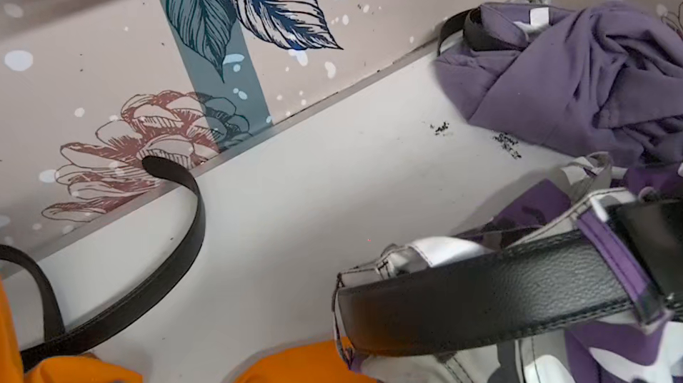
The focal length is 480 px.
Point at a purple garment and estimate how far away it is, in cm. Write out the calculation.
Pixel: (598, 88)
Endpoints: (560, 151), (607, 3)
Size in pixels = √((607 - 560)² + (151 - 3)²) = 155 px
Physical size ≈ 20.5 cm
Distance = focal length × physical size / size in pixels = 480 × 20.5 / 155 = 63.5 cm
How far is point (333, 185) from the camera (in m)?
0.623
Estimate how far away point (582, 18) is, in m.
0.663
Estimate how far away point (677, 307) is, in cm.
20.4
